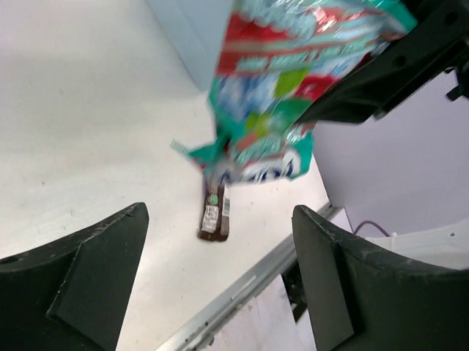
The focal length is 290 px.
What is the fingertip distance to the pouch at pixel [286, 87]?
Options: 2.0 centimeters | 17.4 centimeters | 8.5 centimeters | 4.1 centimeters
8.5 centimeters
